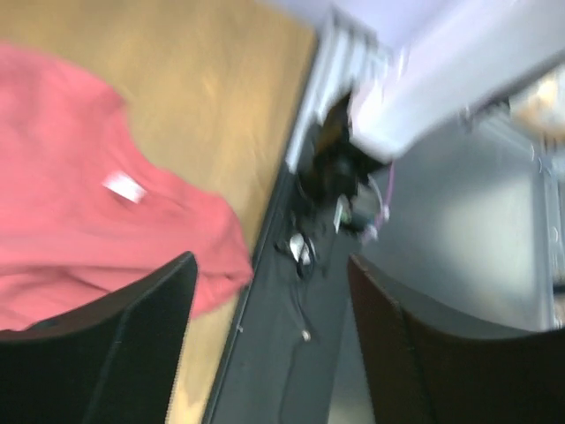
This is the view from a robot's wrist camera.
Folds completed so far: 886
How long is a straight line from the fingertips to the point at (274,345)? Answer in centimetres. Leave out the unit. 25.5
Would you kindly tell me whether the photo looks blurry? Yes, it looks blurry.
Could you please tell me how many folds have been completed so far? So far, 886 folds have been completed.
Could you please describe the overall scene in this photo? The blurry view looks down past two dark gripper fingers at a tabletop with a piece of red fabric lying on it. Beyond the table's edge is a dark grey area with some cables and dark equipment, and a pale, light-coloured structure reaches in from the upper right.
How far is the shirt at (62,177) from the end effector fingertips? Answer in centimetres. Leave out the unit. 29.2
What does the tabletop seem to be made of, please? It seems to be made of light brown wood or a wood-look material.
